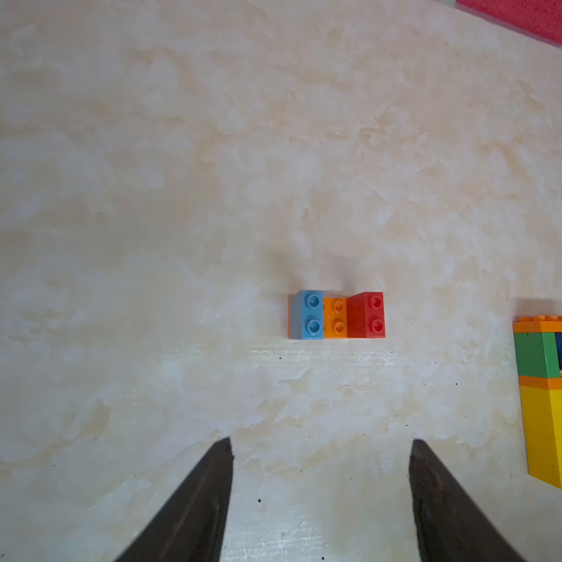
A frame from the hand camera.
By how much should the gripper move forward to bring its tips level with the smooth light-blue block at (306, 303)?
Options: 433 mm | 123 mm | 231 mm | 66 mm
123 mm
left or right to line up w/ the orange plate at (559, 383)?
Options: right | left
right
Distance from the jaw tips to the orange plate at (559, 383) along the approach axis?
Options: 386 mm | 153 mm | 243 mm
153 mm
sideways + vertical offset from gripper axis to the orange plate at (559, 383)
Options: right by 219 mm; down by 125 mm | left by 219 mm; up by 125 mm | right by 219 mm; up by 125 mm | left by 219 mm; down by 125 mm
right by 219 mm; down by 125 mm
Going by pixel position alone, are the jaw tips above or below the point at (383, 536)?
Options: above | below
above
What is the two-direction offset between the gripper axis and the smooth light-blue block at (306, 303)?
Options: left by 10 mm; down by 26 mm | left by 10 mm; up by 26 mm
left by 10 mm; down by 26 mm
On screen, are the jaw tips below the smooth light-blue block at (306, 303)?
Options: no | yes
yes
